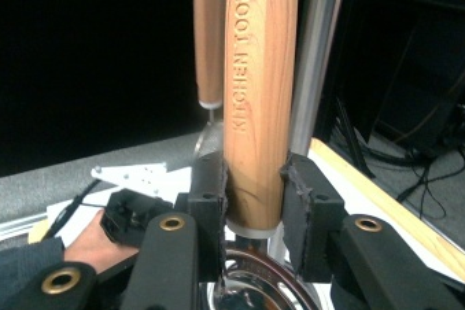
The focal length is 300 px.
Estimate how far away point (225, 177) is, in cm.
9.0
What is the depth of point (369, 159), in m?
1.611
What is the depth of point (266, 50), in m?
0.086
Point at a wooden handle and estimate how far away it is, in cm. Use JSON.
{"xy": [261, 19], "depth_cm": 8.4}
